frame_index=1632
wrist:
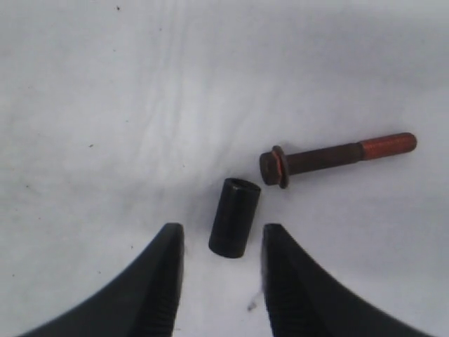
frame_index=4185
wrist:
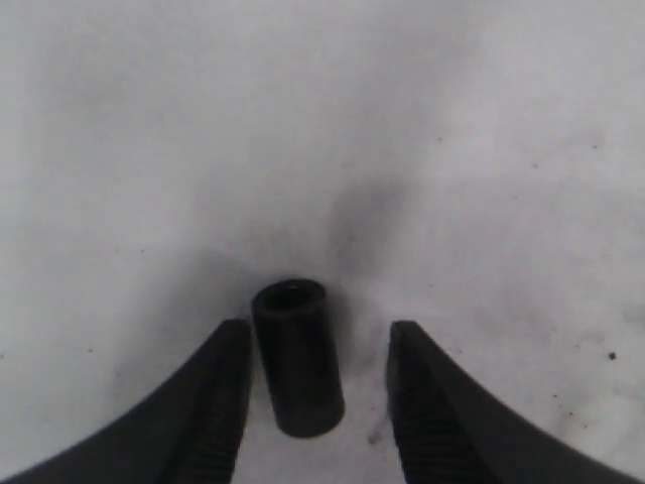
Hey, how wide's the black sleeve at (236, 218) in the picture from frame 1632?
The black sleeve at (236, 218) in the picture from frame 1632 is roughly 18 millimeters across.
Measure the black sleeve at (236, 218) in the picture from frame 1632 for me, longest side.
The physical length of the black sleeve at (236, 218) in the picture from frame 1632 comes to roughly 38 millimeters.
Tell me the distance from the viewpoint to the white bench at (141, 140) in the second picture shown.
The depth of the white bench at (141, 140) in the second picture shown is 112 millimeters.
